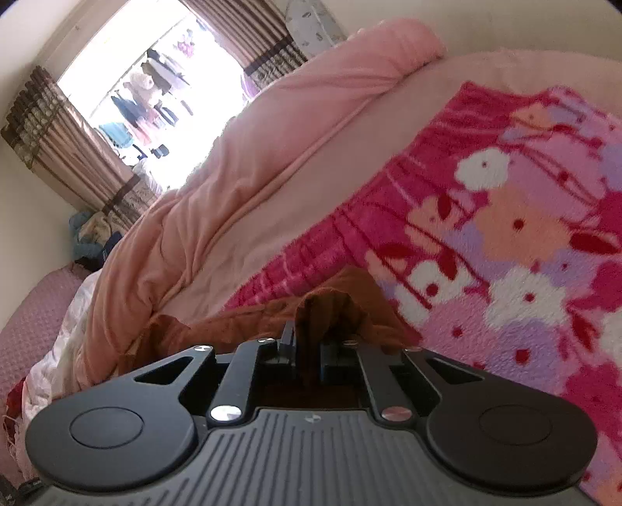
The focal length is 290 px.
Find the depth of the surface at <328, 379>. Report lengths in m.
0.09 m.
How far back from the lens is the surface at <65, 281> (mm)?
1539 mm.
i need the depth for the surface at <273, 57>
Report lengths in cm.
182 cm.
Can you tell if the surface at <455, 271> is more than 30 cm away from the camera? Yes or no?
No.
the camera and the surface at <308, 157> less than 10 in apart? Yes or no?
No.
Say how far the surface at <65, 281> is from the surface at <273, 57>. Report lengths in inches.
91 in.
